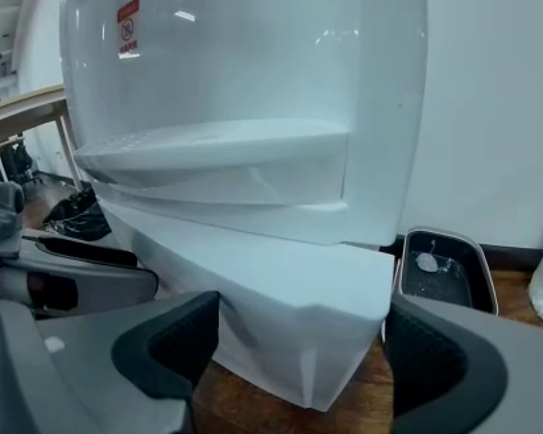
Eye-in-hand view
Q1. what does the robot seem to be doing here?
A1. It seems to be gripping or lining up on part of a large glossy white object.

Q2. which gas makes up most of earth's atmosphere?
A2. Nitrogen

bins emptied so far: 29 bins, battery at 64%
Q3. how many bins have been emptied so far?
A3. 29 bins

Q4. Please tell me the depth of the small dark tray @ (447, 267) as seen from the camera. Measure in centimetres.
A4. about 29.8 centimetres

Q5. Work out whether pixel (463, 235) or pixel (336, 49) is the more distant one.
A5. pixel (463, 235)

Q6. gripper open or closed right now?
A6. The gripper is open, with its jaws well apart.

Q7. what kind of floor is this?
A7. Brown wood-look floor

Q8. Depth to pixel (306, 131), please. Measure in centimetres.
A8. about 7.0 centimetres

